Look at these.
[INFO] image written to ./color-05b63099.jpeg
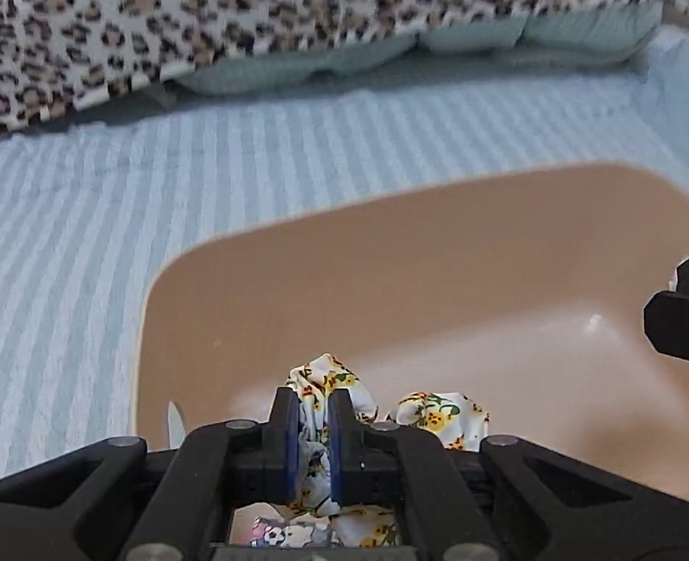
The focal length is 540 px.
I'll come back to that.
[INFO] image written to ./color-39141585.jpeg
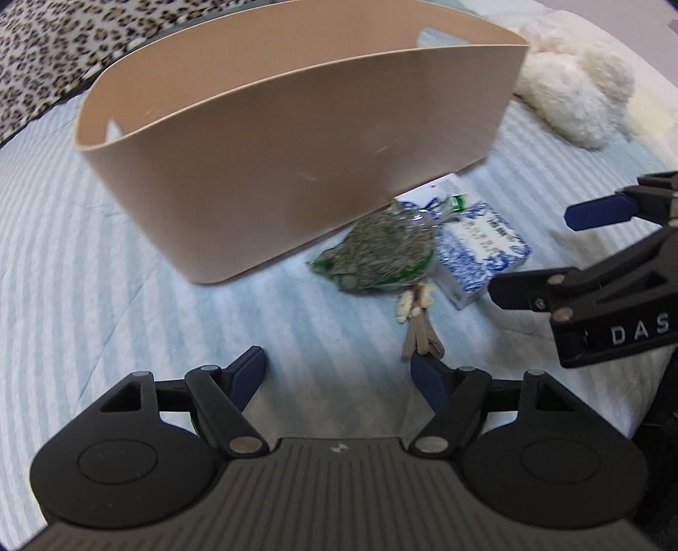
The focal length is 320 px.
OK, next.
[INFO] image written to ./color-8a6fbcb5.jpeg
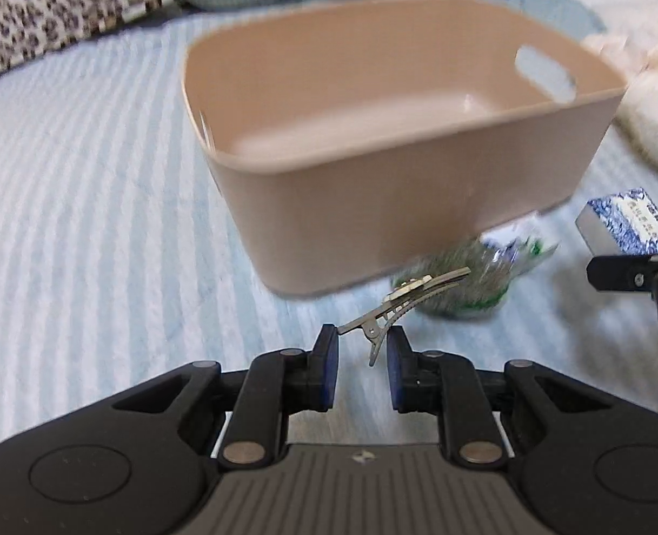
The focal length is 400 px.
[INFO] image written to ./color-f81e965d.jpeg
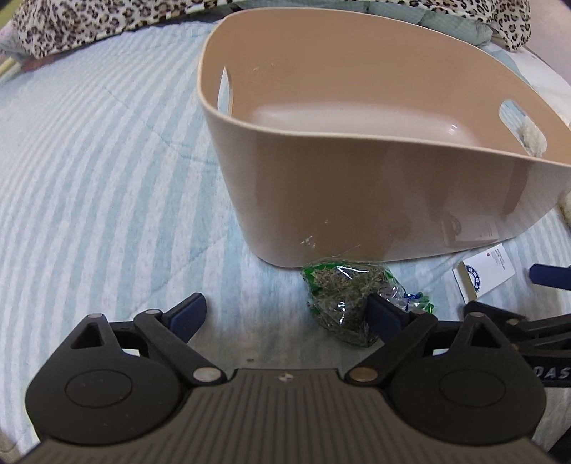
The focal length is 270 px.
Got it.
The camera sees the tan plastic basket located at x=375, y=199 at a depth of 10 centimetres.
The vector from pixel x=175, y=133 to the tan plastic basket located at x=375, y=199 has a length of 20 centimetres.
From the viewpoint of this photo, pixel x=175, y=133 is 22 centimetres away.
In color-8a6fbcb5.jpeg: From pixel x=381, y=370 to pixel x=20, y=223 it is 32 centimetres.
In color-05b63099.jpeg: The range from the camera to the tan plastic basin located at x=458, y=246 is 29 centimetres.
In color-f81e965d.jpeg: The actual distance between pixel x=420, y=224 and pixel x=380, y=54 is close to 19 centimetres.
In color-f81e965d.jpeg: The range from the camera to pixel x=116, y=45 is 36 centimetres.
